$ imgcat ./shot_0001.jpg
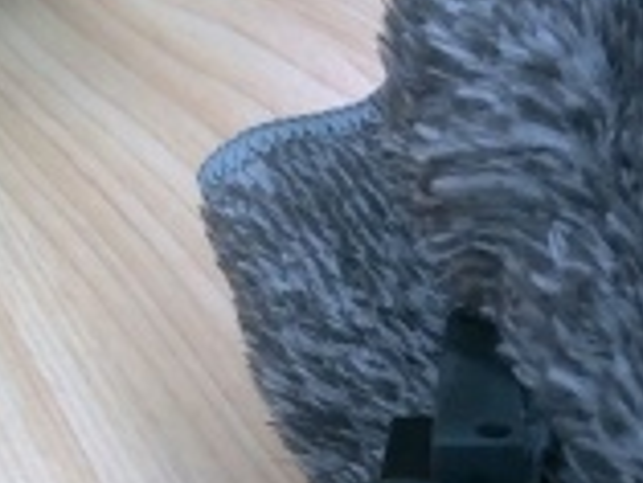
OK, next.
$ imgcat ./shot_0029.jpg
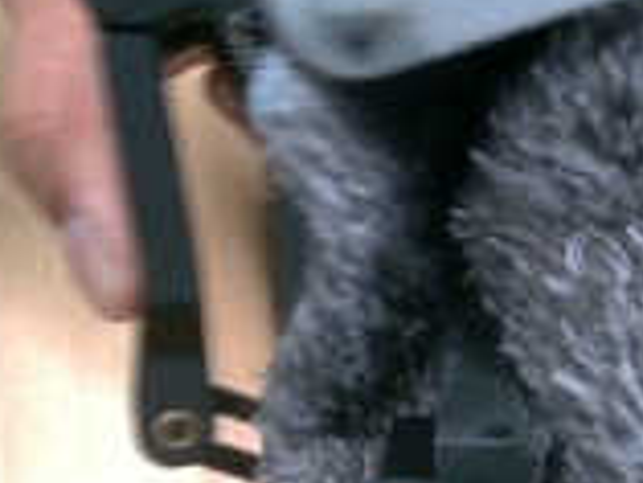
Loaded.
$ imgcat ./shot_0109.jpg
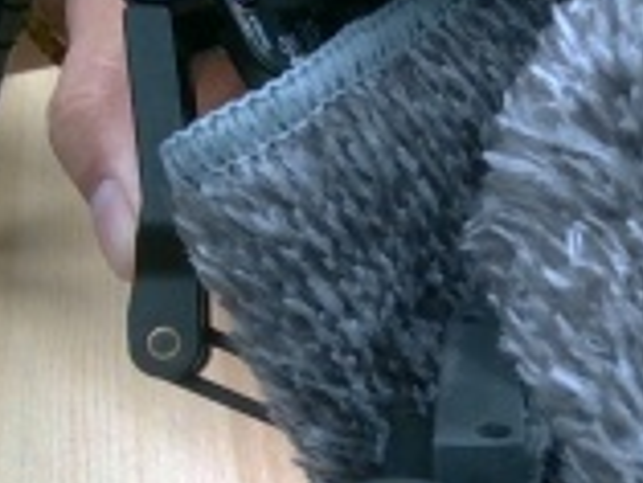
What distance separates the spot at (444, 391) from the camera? about 81 millimetres
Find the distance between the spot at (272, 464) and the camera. about 241 millimetres
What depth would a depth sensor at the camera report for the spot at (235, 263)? about 92 millimetres
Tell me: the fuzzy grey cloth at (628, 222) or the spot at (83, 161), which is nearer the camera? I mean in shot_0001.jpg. the fuzzy grey cloth at (628, 222)
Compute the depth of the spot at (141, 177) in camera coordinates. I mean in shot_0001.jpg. about 218 millimetres
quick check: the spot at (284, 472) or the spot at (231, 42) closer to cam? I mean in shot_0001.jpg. the spot at (284, 472)
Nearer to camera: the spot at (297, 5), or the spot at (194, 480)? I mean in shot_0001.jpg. the spot at (194, 480)
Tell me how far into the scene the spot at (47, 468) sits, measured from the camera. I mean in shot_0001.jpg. about 174 millimetres
